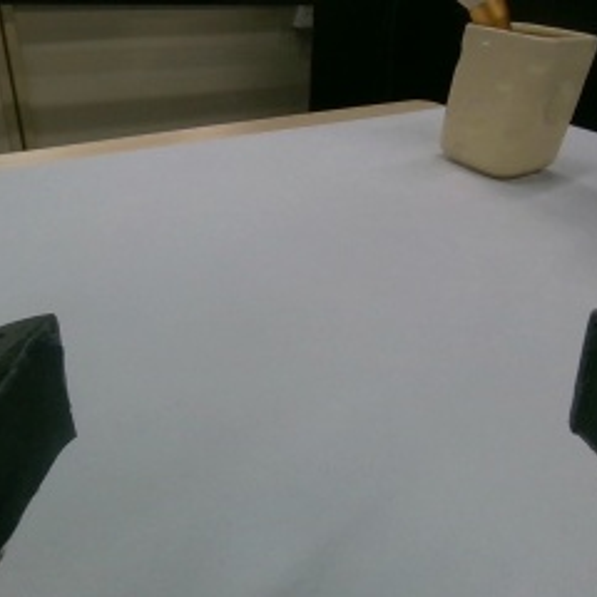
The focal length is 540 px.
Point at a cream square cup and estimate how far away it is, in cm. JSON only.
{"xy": [523, 65], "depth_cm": 39.8}
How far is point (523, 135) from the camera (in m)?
0.424
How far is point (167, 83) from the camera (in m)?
1.605
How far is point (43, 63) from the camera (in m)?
1.374
